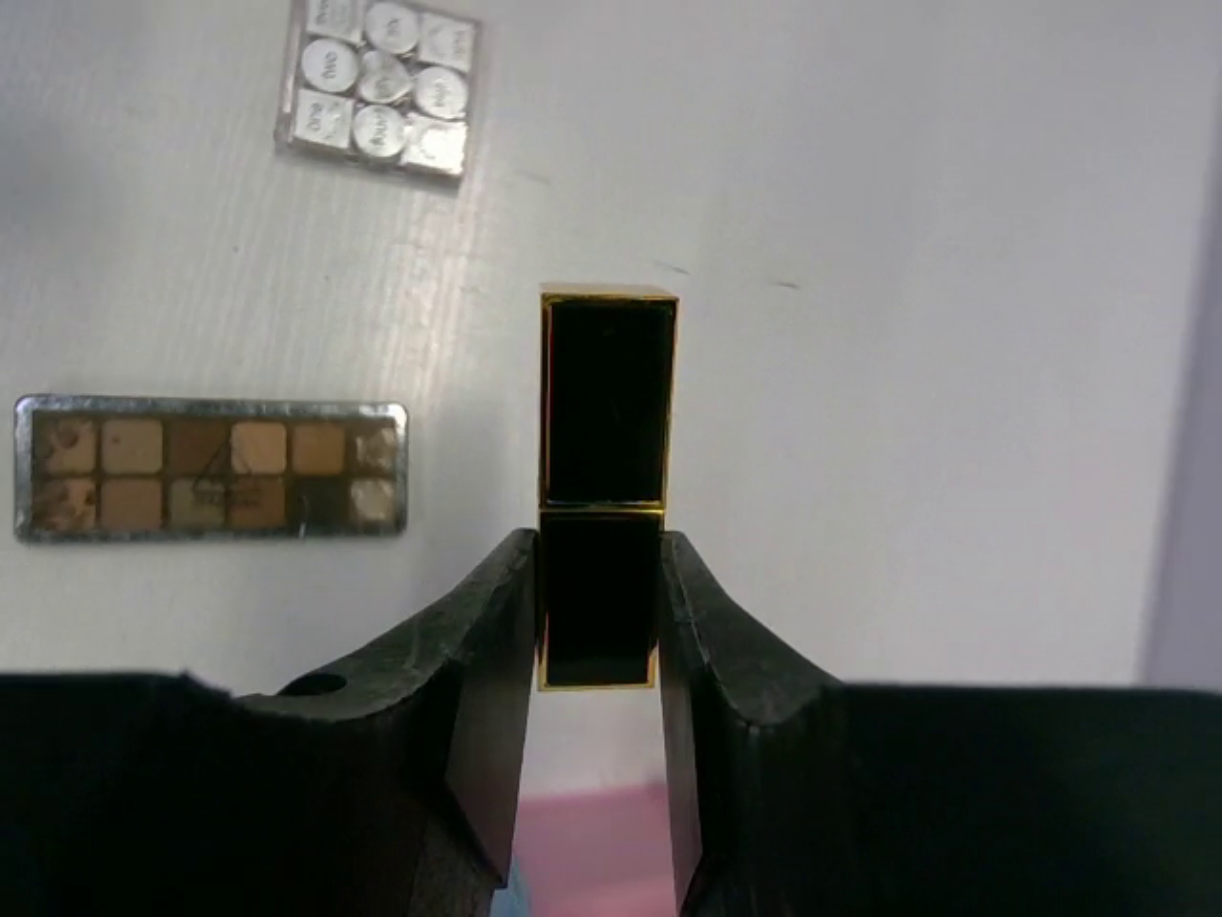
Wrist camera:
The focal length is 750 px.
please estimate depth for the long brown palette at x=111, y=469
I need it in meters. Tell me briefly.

From where the picture was taken, the long brown palette at x=111, y=469 is about 0.263m away.

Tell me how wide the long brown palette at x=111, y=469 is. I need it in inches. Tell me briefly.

The long brown palette at x=111, y=469 is approximately 2.0in in width.

